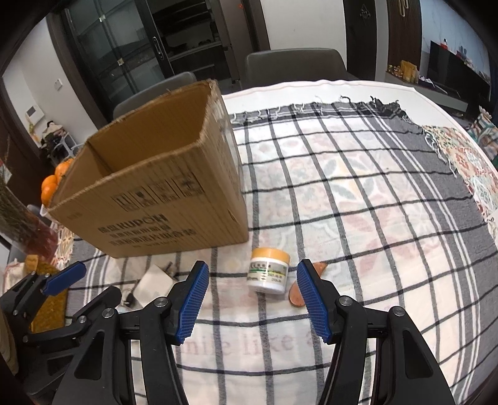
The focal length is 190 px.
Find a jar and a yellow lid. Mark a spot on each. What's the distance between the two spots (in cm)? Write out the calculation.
Jar: pixel (268, 267), depth ~ 17.0 cm
Yellow lid: pixel (260, 252), depth ~ 18.1 cm
Offset in the image plane ~ 1.4 cm
Depth offset = 18.1 - 17.0 = 1.1 cm
Distance = sqrt(offset in the image plane**2 + depth offset**2) = sqrt(1.4**2 + 1.1**2) = 1.8 cm
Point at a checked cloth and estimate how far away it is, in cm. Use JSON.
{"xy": [346, 186], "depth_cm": 24.7}
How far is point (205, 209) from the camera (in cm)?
15.9
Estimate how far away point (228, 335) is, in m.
0.17
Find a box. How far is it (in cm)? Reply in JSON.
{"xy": [154, 183], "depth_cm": 12.4}
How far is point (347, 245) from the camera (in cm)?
20.2
